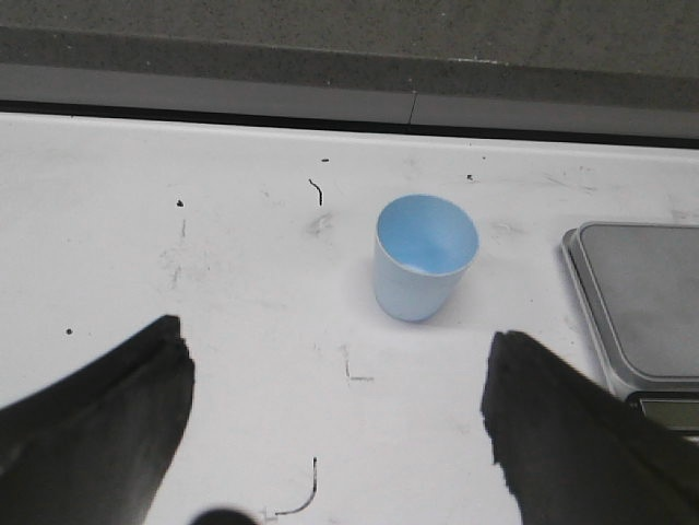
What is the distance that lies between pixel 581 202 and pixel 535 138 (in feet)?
0.320

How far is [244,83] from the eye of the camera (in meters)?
0.522

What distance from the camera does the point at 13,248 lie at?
438 mm

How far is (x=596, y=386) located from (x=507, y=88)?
480 mm

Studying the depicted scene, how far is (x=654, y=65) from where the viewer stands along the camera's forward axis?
0.522 metres

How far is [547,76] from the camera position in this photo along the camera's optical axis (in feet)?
1.677

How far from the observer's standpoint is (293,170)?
522 millimetres

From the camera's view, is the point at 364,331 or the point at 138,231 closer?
the point at 364,331

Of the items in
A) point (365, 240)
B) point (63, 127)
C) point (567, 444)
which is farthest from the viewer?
point (63, 127)

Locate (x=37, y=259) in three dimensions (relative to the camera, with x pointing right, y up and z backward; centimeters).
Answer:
(-25.1, -1.7, -43.3)

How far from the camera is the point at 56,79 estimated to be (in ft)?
1.699

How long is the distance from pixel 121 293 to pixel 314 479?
8.07 inches

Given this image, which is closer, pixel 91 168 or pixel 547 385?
pixel 547 385

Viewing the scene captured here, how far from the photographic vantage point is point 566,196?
1.748 ft

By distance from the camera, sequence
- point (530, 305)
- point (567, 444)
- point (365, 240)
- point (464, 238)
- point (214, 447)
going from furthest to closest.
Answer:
point (365, 240), point (530, 305), point (464, 238), point (214, 447), point (567, 444)

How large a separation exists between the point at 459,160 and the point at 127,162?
32.6 cm

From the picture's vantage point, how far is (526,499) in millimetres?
96

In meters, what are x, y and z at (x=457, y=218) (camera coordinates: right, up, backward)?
(0.081, 0.015, -0.406)

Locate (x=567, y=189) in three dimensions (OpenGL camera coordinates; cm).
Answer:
(21.7, 4.8, -53.8)

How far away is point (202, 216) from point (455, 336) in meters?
0.242

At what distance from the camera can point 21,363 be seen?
14.93 inches

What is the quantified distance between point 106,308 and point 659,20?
618 millimetres

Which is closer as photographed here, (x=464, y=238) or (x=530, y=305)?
(x=464, y=238)
